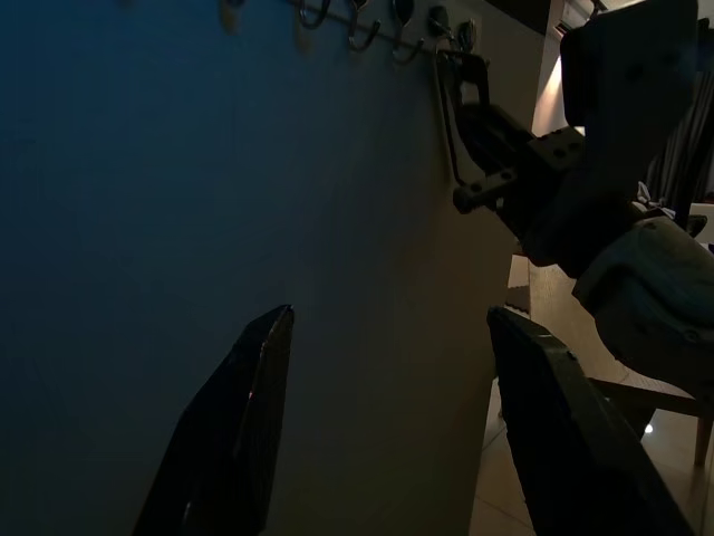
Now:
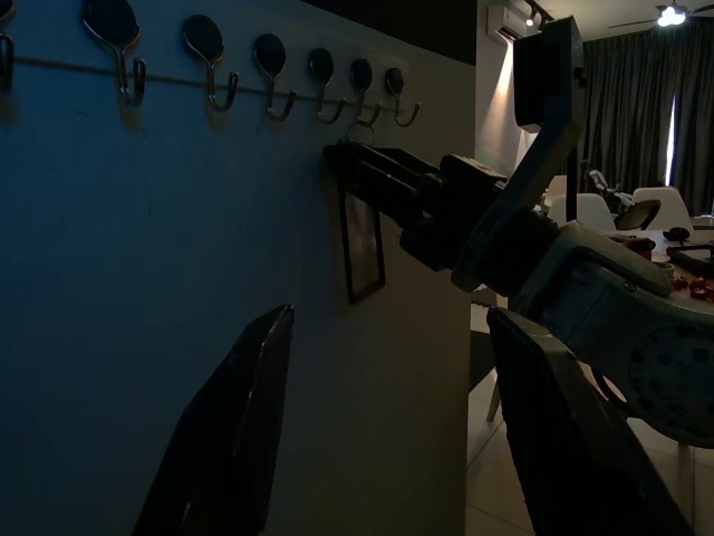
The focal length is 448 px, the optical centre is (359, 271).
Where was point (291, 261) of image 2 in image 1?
[348, 194]
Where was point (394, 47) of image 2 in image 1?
[473, 2]
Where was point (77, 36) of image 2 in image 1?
out of view
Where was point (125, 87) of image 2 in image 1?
out of view
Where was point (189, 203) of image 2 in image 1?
[267, 115]
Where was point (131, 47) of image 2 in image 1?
out of view
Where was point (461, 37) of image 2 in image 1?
[537, 5]
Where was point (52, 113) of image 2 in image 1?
out of view
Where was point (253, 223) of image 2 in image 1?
[320, 148]
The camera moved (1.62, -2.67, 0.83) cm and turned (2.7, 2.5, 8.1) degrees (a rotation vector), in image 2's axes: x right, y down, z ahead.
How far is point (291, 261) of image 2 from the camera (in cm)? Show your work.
Match in image 1: (348, 194)
Lens distortion: small
Without the rotation = (348, 194) rotated by (-2.7, -2.5, -8.1) degrees = (319, 219)
Parallax in y = 219 − 261 = -42 px
Pixels from centre = 219 − 271 = -52 px
Depth = (focal length × move down − pixels from centre × move ahead) ÷ parallax = (448 × (-2.67) − (-52) × 0.83) ÷ (-42) = (-1196.16 − (-43.16)) ÷ (-42) = -1153 ÷ (-42) = 27.5 cm
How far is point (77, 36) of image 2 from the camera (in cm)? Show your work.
Match in image 1: out of view, so can't triangulate
Depth ≈ 16.4 cm
